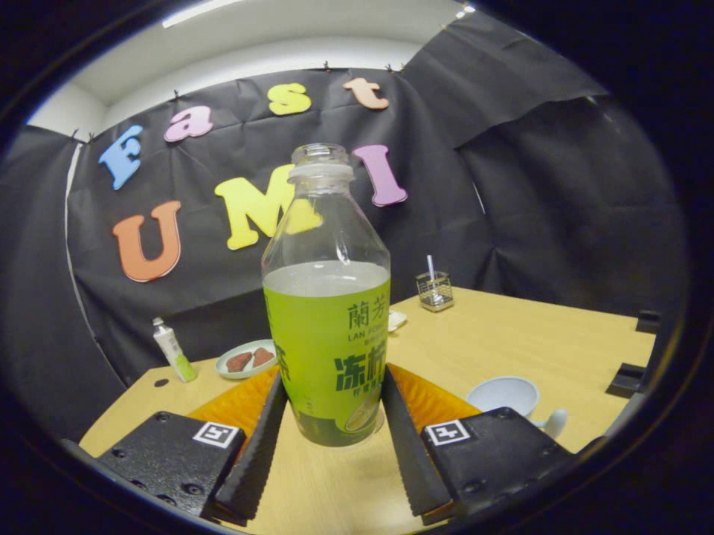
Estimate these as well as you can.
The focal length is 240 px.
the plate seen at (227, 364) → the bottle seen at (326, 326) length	58.7 cm
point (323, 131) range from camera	78.9 cm
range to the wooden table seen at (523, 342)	33.6 cm
